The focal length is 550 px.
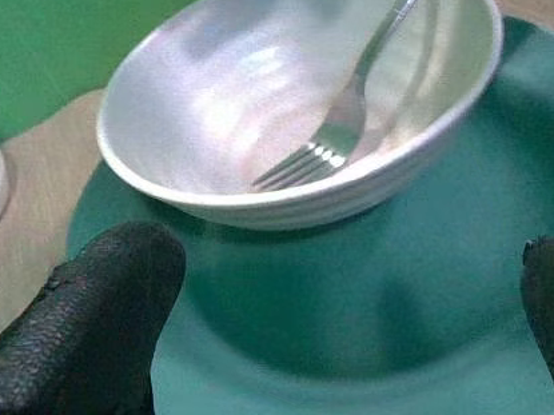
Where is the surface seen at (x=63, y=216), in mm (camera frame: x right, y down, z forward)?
(-113, 5, 293)

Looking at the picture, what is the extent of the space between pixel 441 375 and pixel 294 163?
0.112m

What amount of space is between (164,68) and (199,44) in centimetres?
2.1

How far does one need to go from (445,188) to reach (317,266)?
2.38 inches

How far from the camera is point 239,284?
213 mm

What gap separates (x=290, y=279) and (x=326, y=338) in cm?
2.9

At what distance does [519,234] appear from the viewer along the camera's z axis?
7.54 inches

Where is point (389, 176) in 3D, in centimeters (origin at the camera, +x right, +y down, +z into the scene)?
(3.4, -0.9, 16.5)

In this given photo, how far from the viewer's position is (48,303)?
7.0 cm

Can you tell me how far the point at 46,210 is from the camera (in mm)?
301

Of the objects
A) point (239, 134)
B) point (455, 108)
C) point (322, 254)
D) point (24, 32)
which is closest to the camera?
point (455, 108)

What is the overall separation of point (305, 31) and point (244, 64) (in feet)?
0.105

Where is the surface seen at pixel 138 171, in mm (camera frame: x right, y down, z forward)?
(-52, -14, 208)

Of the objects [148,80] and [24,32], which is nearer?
[148,80]

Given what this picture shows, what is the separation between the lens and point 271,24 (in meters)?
0.253

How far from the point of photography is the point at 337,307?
196mm

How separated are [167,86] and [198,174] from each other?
43 mm

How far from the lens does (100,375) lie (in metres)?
0.070

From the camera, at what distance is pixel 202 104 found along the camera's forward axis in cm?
25.1

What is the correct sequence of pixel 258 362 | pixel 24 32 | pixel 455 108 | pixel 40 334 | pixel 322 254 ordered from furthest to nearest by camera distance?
pixel 24 32 → pixel 322 254 → pixel 258 362 → pixel 455 108 → pixel 40 334

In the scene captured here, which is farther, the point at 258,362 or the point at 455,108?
the point at 258,362

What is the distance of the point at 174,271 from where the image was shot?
0.321 feet

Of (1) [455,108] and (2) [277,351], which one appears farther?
(2) [277,351]
